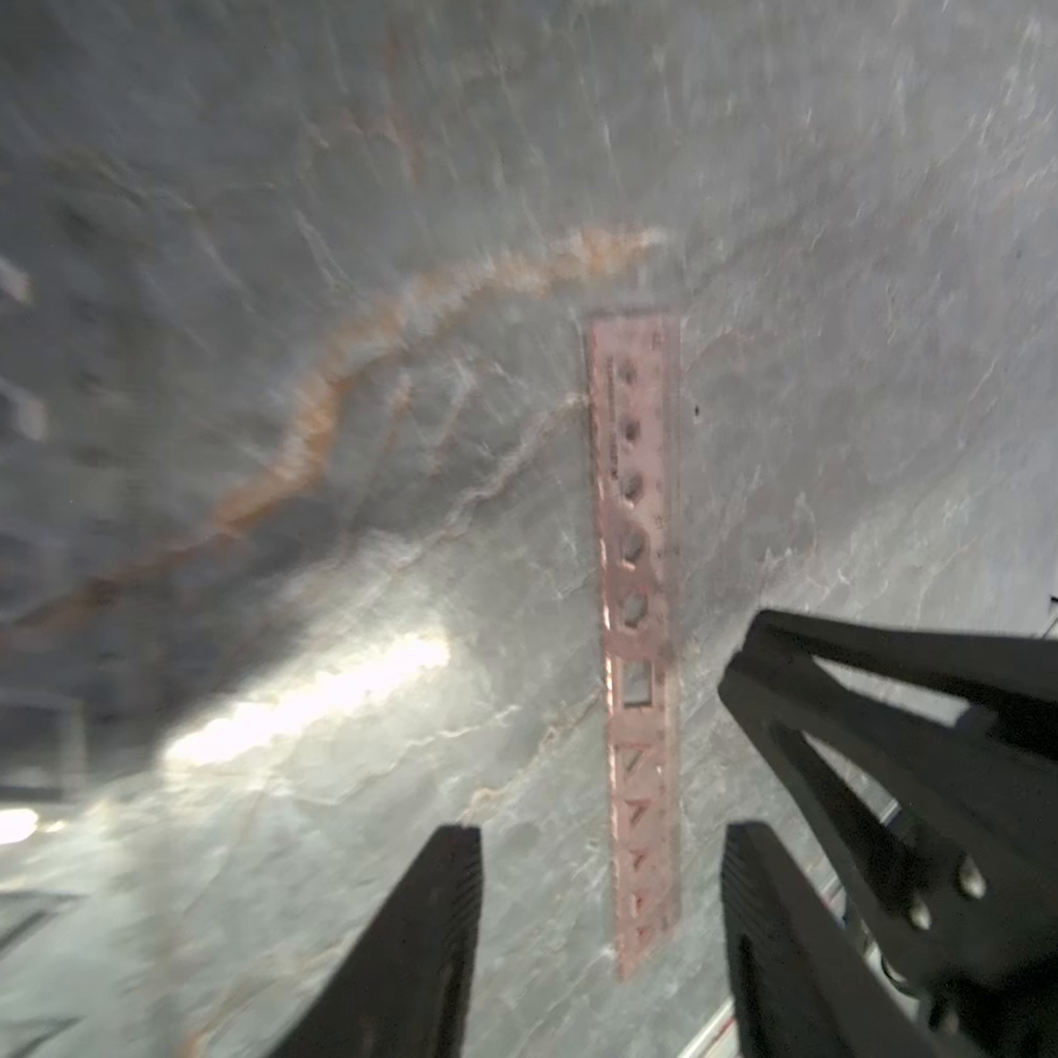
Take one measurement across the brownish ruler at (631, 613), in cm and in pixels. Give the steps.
True size ~ 20.8 cm
Opposite edges: (631, 312), (633, 969)
Size in the image = sqrt((633 - 631)**2 + (969 - 312)**2) = 657 px
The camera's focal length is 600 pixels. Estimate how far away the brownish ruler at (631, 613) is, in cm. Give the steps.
Depth = focal length * true size / size in the image = 600 * 20.8 / 657 = 19.0 cm
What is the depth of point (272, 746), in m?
0.117
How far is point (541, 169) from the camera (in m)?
0.129
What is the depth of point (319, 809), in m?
0.125
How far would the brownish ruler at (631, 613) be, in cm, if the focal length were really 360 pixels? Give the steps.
Depth = focal length * true size / size in the image = 360 * 20.8 / 657 = 11.4 cm
